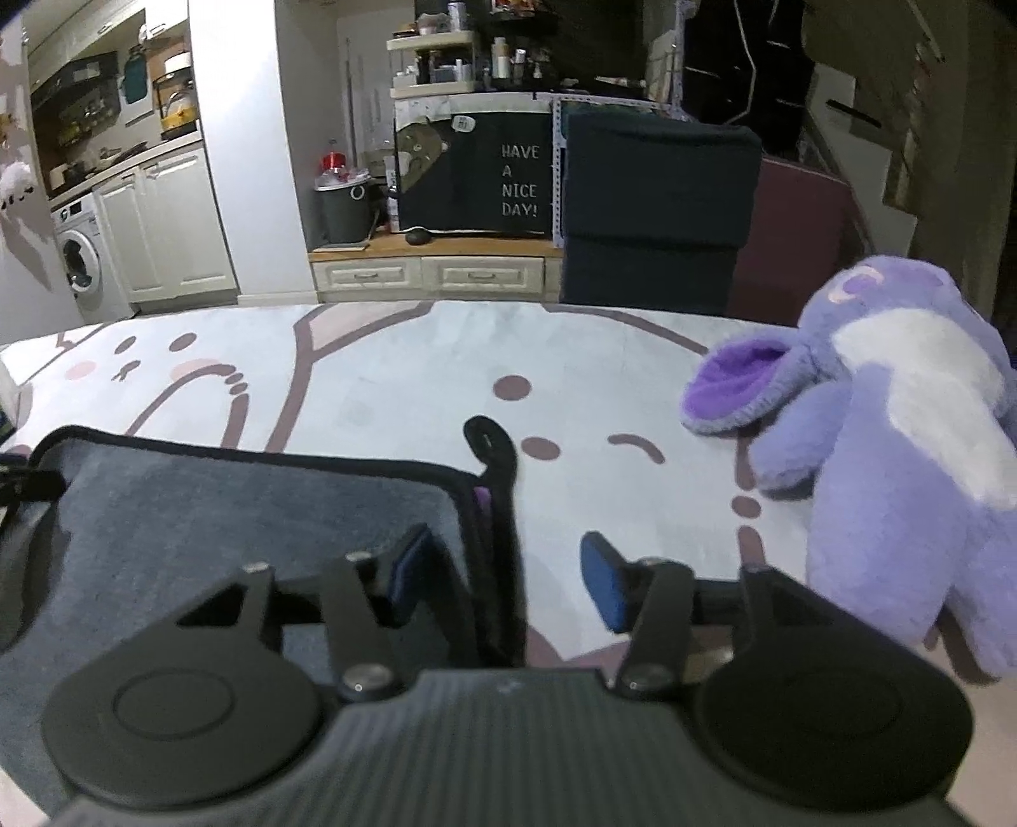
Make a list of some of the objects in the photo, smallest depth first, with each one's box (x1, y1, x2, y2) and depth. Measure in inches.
1. dark gray chair: [562, 111, 762, 315], 31.2 in
2. white storage shelf: [386, 31, 475, 52], 49.5 in
3. white storage shelf: [390, 81, 477, 100], 54.8 in
4. black letter board: [397, 112, 552, 237], 63.1 in
5. white kitchen cabinet: [96, 146, 236, 303], 65.9 in
6. black trash bin: [315, 178, 374, 244], 68.1 in
7. black computer mouse: [405, 227, 433, 246], 69.2 in
8. white kitchen cabinet: [422, 256, 544, 298], 71.2 in
9. white kitchen cabinet: [313, 258, 425, 302], 73.0 in

